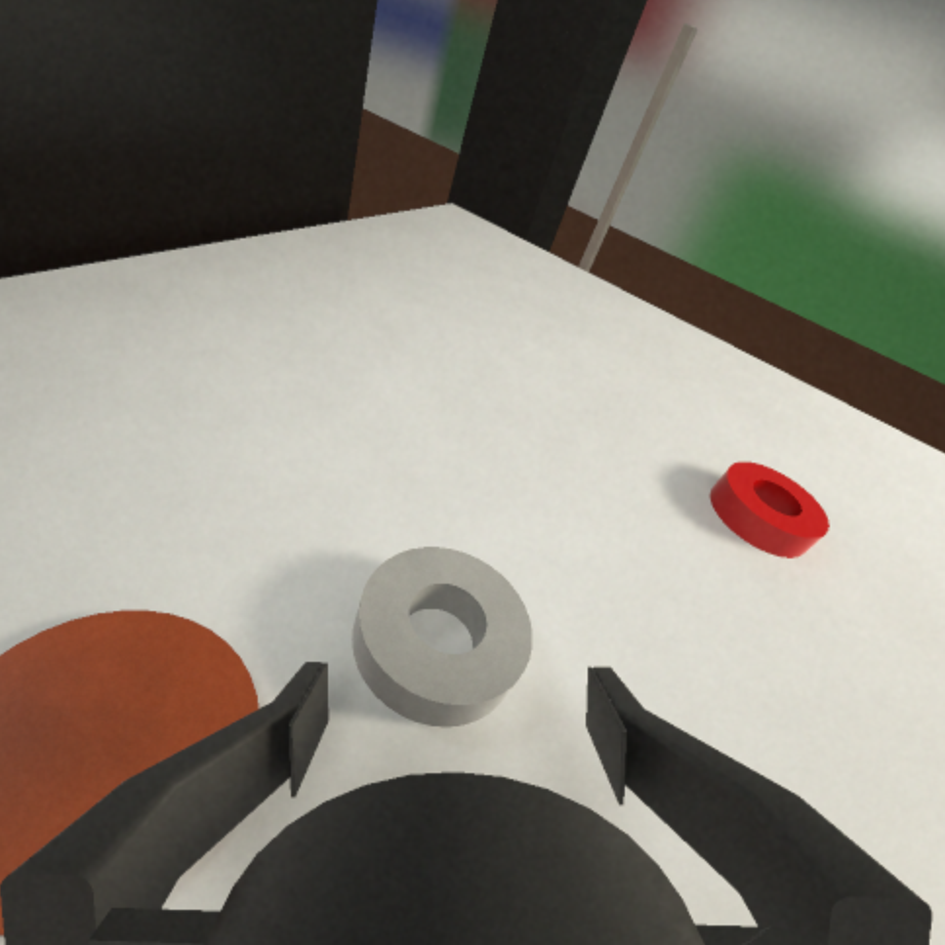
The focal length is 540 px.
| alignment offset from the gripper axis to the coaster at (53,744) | left 12.2 cm, then down 1.9 cm |
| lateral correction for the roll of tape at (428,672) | left |
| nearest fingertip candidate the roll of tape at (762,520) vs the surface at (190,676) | the surface at (190,676) |
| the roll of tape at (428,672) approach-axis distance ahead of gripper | 3.8 cm |
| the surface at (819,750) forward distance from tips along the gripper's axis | 8.0 cm |
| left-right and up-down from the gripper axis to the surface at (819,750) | right 15.9 cm, then down 6.5 cm |
